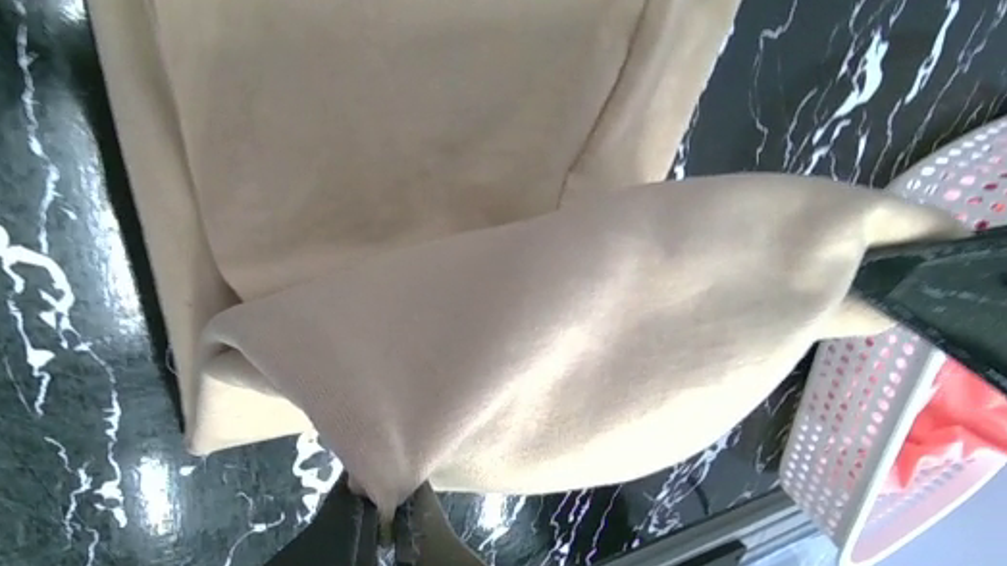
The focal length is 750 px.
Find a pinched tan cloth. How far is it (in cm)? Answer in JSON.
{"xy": [403, 124], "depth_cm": 26.5}
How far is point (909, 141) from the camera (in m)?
0.45
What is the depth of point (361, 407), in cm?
13.0
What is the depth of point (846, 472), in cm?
53.1
